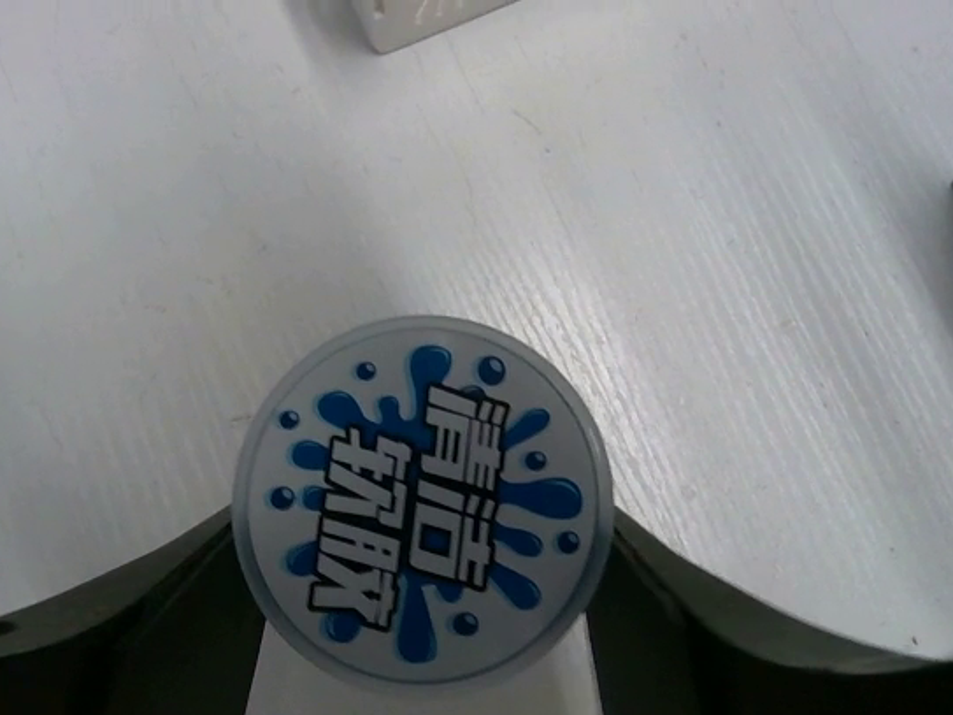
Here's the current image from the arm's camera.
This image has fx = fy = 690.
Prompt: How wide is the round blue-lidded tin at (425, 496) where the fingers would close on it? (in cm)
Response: 6.1 cm

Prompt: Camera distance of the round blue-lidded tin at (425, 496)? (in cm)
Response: 11.1 cm

